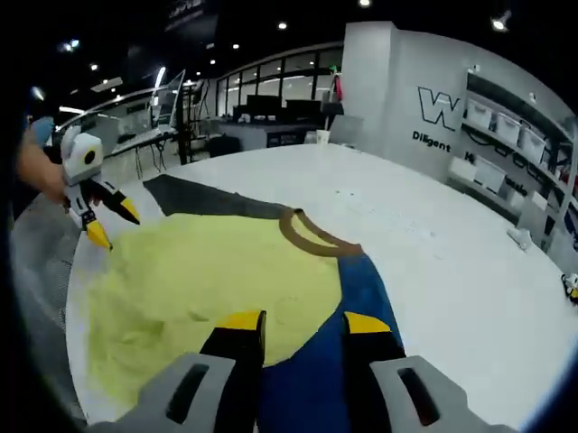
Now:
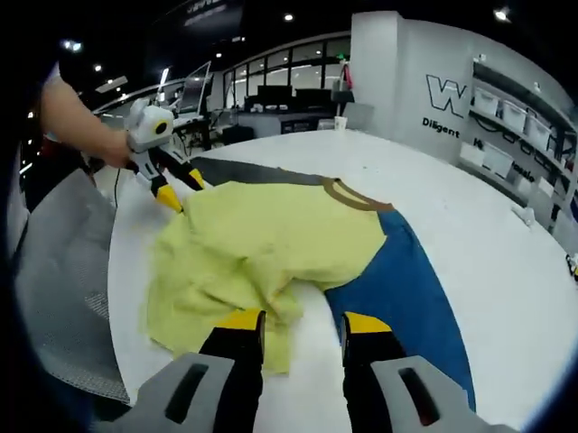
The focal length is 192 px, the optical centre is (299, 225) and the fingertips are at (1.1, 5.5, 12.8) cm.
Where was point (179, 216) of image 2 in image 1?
[112, 256]
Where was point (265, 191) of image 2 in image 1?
[210, 227]
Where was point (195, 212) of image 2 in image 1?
[129, 255]
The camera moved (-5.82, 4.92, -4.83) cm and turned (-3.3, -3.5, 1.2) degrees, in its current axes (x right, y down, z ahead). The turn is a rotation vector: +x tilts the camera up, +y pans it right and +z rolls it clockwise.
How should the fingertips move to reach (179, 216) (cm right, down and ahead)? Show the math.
In image 1: (112, 256)
Lens distortion: too large to triangulate
Depth ≈ 22.7 cm
Right of the camera ≈ -16.6 cm
Down from the camera ≈ -1.4 cm
From the fingertips = (right, down, depth) - fingertips = (-16.6, -1.4, 22.7) - (1.1, 5.5, 12.8) = (-17.7, -6.9, 9.9) cm
Between the fingers? no
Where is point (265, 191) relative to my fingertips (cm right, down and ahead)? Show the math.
In image 1: (210, 227)
Lens distortion: too large to triangulate
Depth ≈ 33.3 cm
Right of the camera ≈ -6.1 cm
Down from the camera ≈ -6.1 cm
From the fingertips = (right, down, depth) - fingertips = (-6.1, -6.1, 33.3) - (1.1, 5.5, 12.8) = (-7.2, -11.6, 20.5) cm
Between the fingers? no
